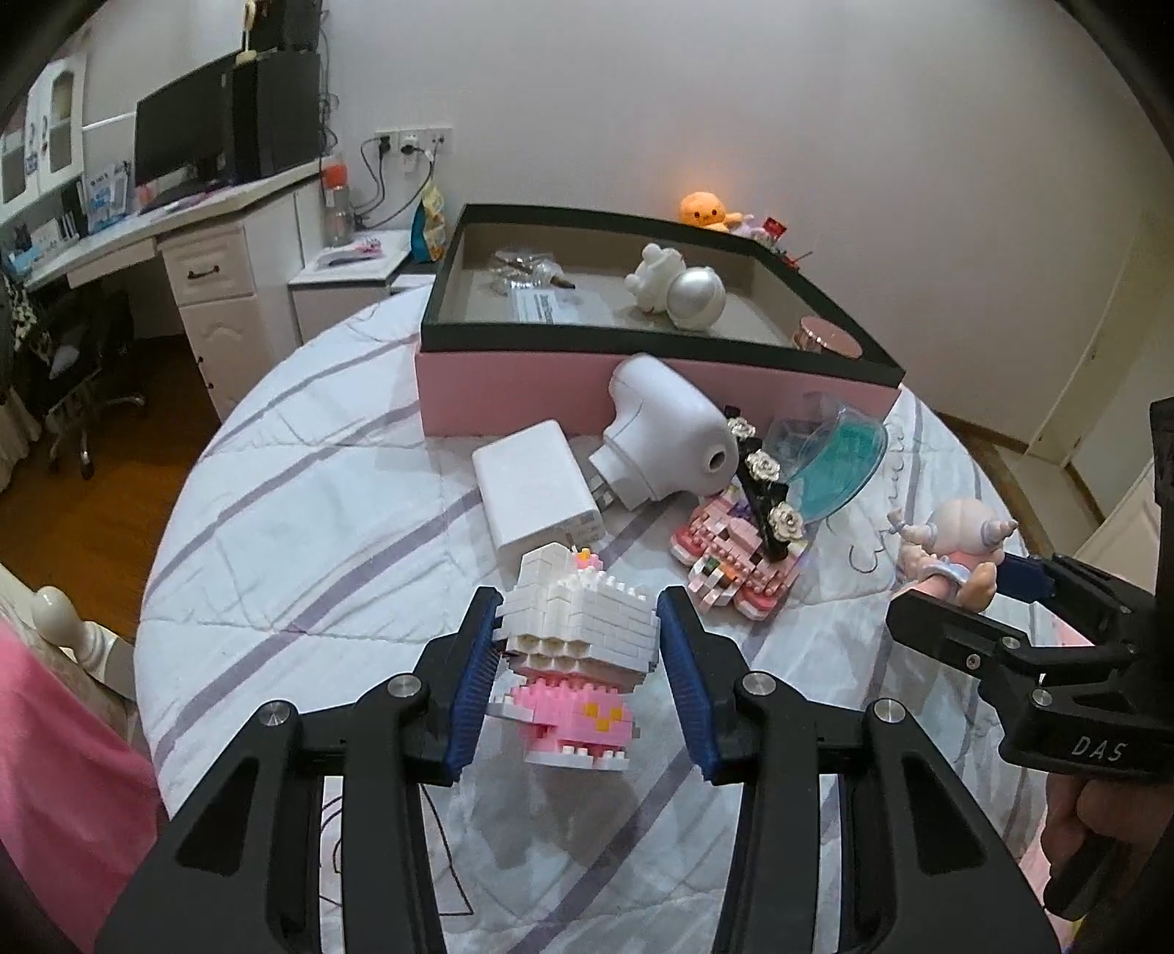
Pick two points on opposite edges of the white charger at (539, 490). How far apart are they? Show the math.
True size ≈ 3.9 cm
Endpoints: (483, 508), (583, 477)
Size in pixels = √((583 − 483)² + (508 − 477)²) = 105 px
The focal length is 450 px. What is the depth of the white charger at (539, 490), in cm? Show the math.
Distance = focal length × true size / size in pixels = 450 × 3.9 / 105 = 16.7 cm
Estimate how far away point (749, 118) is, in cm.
95.0
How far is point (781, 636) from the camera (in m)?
0.160
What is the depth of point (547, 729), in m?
0.094
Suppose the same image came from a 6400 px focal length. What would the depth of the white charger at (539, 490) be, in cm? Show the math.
Distance = focal length × true size / size in pixels = 6400 × 3.9 / 105 = 237.7 cm
